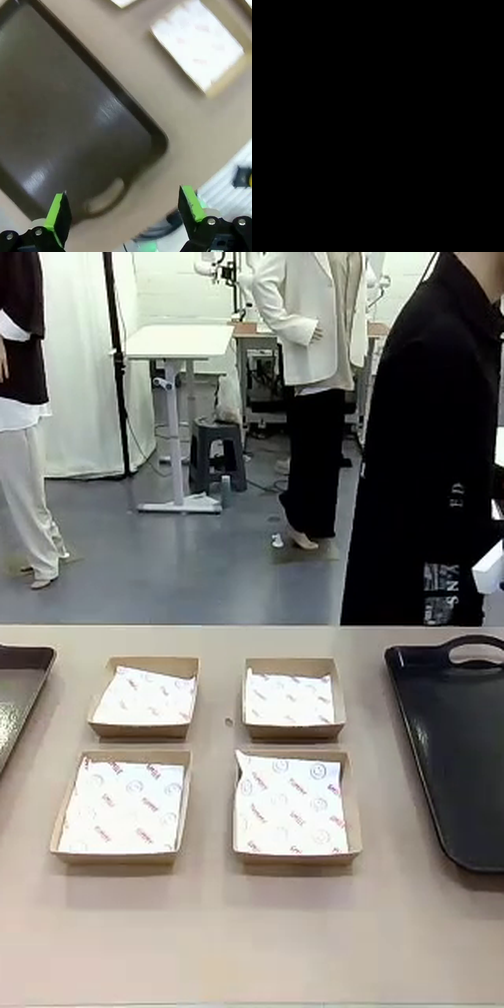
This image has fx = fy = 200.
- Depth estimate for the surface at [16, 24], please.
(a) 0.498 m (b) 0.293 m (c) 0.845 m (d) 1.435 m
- (b)
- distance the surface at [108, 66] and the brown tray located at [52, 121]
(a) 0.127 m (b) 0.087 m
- (a)
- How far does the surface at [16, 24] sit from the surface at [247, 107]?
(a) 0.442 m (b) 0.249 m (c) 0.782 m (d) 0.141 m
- (a)
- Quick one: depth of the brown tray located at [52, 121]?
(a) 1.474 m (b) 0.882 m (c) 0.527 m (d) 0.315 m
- (d)
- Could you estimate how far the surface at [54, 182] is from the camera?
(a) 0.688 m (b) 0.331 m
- (b)
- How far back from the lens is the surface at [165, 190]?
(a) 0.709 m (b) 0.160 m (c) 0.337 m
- (c)
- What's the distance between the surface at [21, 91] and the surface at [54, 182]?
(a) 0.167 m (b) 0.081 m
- (a)
